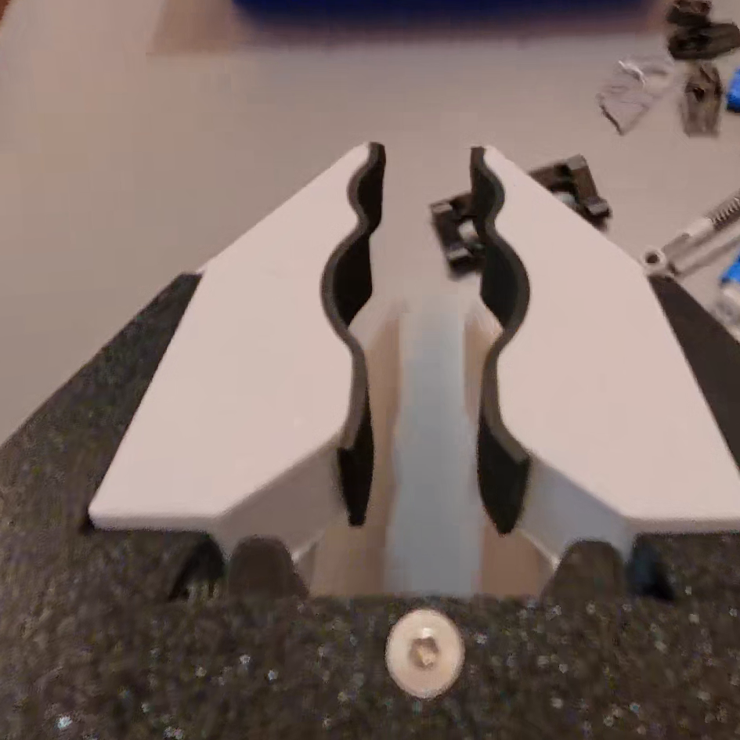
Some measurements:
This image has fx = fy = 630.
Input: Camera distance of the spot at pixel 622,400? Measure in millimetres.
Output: 76 millimetres
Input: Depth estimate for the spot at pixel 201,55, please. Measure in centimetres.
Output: 25.0 centimetres
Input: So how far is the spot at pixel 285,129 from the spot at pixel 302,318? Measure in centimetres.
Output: 17.1 centimetres
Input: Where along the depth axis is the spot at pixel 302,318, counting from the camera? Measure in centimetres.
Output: 9.0 centimetres
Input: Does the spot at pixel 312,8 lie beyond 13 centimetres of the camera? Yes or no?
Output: Yes
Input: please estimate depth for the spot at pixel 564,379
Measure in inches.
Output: 3.1 inches
